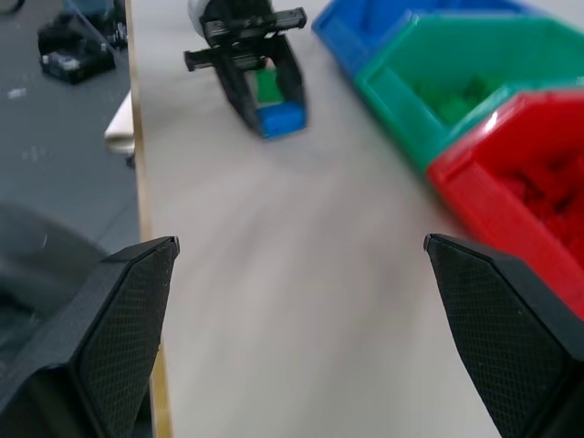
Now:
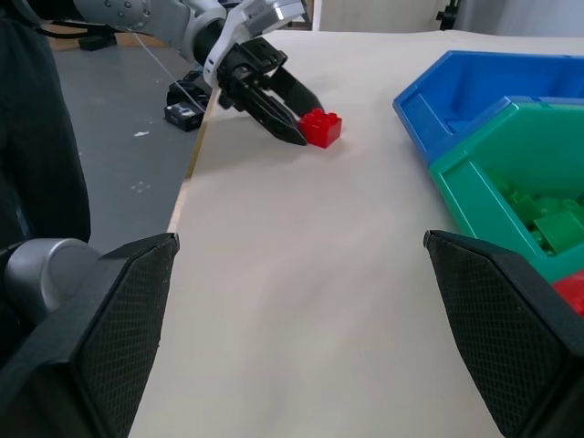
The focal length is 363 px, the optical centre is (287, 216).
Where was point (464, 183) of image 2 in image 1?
[385, 86]
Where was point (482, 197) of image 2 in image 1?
[400, 94]
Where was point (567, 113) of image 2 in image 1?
[452, 21]
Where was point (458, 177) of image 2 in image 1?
[380, 83]
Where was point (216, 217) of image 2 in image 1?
[182, 143]
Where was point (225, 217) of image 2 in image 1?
[191, 142]
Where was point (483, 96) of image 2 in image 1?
[385, 14]
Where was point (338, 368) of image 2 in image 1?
[320, 232]
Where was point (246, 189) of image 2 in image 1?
[201, 116]
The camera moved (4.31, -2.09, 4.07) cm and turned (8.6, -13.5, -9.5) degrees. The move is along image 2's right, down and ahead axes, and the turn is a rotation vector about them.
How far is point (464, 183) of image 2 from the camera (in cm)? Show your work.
Match in image 1: (385, 86)
Lens distortion: small
Without the rotation = (385, 86) rotated by (-8.6, 13.5, 9.5) degrees = (496, 161)
Parallax in x = 496 - 464 = 32 px
Pixels from centre = 496 - 287 = 209 px
Depth = (focal length × move right - pixels from centre × move ahead) / parallax = (363 × 4.31 - 209 × 4.07) / 32 = (1564.53 - 850.63) / 32 = 713.9 / 32 = 22.3 cm
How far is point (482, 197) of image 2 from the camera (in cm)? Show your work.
Match in image 1: (400, 94)
Lens distortion: small
Without the rotation = (400, 94) rotated by (-8.6, 13.5, 9.5) degrees = (513, 171)
Parallax in x = 513 - 482 = 31 px
Pixels from centre = 513 - 287 = 226 px
Depth = (focal length × move right - pixels from centre × move ahead) / parallax = (363 × 4.31 - 226 × 4.07) / 31 = (1564.53 - 919.82) / 31 = 644.71 / 31 = 20.8 cm
